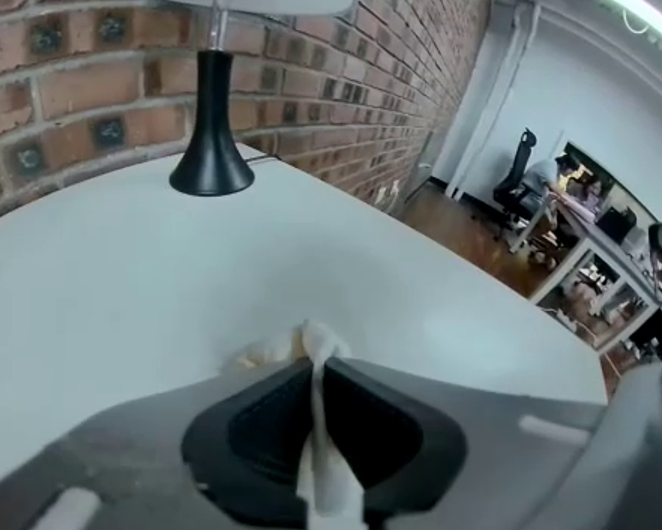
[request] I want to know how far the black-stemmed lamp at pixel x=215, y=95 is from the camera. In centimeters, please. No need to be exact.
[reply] 16
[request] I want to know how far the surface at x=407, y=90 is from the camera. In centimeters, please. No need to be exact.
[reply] 77
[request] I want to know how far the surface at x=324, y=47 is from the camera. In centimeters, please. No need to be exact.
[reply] 34
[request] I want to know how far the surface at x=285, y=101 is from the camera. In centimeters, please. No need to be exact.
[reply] 36
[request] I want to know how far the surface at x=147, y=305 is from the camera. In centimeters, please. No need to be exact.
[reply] 11
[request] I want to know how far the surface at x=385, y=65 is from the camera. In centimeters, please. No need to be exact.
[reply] 54
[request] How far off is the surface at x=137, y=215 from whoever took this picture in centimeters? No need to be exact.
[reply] 16
